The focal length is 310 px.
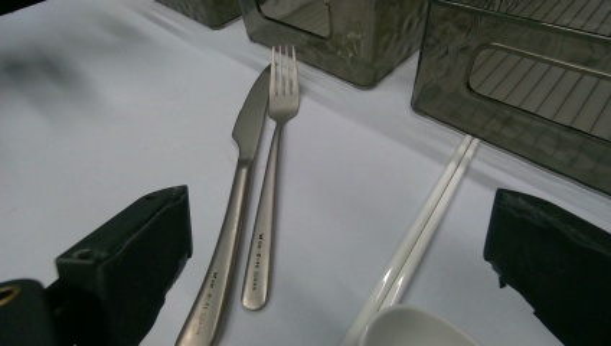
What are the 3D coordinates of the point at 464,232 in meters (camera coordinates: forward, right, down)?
(0.160, 0.082, 0.031)

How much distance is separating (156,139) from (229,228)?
0.11 metres

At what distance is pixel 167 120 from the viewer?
0.25 m

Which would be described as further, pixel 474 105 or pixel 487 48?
pixel 474 105

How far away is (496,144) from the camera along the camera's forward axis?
0.624ft

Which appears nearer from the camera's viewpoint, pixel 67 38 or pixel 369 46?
pixel 369 46

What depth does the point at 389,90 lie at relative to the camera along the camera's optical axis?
9.41 inches

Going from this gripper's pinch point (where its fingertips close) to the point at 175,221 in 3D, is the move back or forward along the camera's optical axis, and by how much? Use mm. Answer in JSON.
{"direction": "back", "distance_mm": 34}

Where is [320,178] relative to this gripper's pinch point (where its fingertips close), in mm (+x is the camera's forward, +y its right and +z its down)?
(81, 1, -3)

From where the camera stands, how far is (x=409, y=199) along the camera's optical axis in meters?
0.18

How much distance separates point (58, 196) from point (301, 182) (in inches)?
6.53

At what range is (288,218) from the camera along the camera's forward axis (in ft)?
0.58

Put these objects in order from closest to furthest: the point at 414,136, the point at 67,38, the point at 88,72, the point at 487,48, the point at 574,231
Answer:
the point at 574,231, the point at 487,48, the point at 414,136, the point at 88,72, the point at 67,38

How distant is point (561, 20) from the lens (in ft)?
0.89

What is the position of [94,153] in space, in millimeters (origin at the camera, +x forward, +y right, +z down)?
(233, -158, -14)

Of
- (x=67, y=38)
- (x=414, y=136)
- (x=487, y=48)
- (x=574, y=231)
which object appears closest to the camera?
(x=574, y=231)

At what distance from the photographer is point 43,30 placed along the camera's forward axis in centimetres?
38.7

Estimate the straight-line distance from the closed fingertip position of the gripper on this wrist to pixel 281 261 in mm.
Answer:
67

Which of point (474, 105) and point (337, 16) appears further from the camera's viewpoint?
point (337, 16)

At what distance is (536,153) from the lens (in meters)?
0.17

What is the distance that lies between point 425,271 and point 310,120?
0.13 m

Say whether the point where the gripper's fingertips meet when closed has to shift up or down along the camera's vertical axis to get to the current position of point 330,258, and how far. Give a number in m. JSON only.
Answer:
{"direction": "down", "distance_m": 0.037}

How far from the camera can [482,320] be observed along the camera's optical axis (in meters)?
0.13

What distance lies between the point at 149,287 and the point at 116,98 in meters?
0.26

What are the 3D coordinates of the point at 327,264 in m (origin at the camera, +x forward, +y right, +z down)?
(0.158, 0.011, 0.046)

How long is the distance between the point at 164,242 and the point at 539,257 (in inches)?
3.39

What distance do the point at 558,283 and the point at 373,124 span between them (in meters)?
0.16
